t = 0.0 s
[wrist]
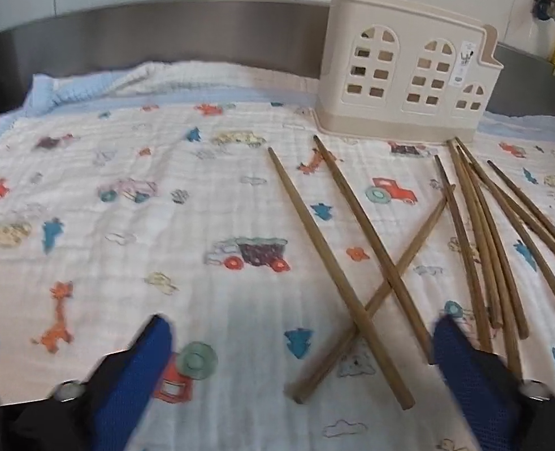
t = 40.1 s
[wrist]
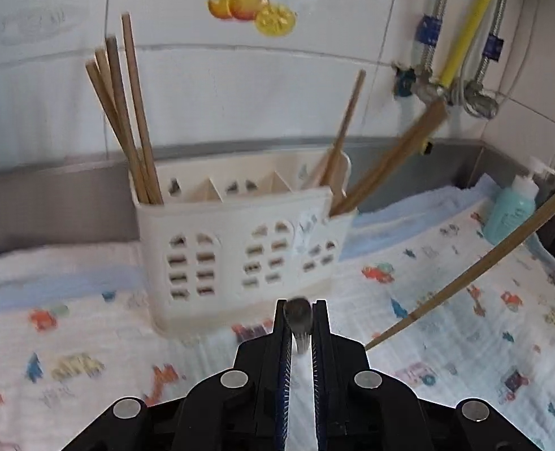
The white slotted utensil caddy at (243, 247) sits 27 cm from the camera.
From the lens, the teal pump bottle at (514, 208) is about 46 cm away.
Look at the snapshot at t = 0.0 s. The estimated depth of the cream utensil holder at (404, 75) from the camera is 29 cm.
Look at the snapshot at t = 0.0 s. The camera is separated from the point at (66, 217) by 23 cm.
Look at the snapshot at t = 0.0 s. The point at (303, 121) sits 36 cm from the camera.
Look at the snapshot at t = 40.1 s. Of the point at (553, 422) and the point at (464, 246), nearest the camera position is the point at (553, 422).
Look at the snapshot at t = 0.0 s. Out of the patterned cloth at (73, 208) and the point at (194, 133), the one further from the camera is the point at (194, 133).
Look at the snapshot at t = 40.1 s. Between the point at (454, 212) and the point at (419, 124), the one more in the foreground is the point at (419, 124).
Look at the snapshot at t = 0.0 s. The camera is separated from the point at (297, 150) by 32 cm.
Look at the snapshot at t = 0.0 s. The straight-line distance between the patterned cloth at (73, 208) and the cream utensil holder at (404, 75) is 31 cm.
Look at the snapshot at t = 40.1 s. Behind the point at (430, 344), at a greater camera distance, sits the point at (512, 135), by 21 cm.
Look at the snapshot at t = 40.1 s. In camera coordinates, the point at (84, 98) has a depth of 29 cm.
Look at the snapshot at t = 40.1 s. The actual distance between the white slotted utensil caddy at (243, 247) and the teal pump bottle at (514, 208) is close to 45 cm.
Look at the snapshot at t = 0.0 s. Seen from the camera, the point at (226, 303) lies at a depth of 20 cm.
